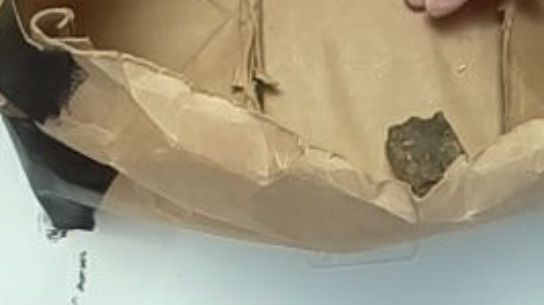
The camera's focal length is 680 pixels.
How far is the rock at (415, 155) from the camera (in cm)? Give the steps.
Physical size ≈ 2.9 cm
Edges: (391, 168), (457, 135)
Size in the image = sqrt((457 - 391)^2 + (168 - 135)^2) = 74 px
Distance from the camera = focal length * physical size / size in the image = 680 * 2.9 / 74 = 26.6 cm
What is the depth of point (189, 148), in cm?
17.1
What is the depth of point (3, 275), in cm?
29.8
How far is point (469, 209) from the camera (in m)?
0.166
